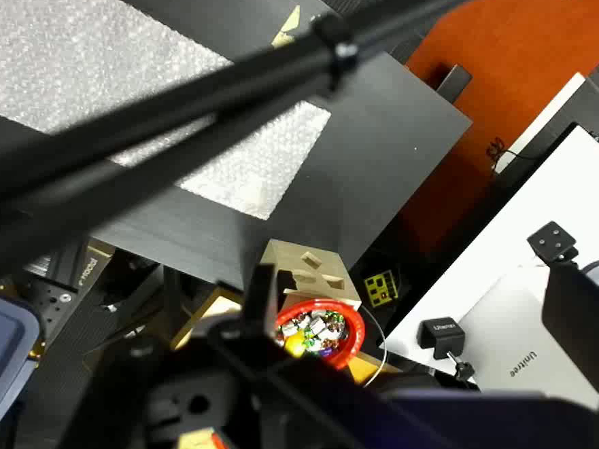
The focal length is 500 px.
Tell me how far into the scene the spot at pixel column 234, row 266 sits, measured from the camera. Measure in cm. A rough figure will do. Format: JSON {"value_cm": 91}
What depth does the camera see the spot at pixel column 98, row 42 at in cm? A rough figure will do. Format: JSON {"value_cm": 66}
The spot at pixel column 71, row 6 and the spot at pixel column 445, row 46: which one is nearer to the camera? Format: JSON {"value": "spot at pixel column 71, row 6"}
How far would I have to move to get from the spot at pixel column 445, row 46 to the spot at pixel column 518, row 132 in a straight line in cm? A rough figure will do. Format: JSON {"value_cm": 46}
What's the distance to the spot at pixel column 543, row 3 from the camera position in cm? A rough figure will do. Format: JSON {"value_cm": 157}
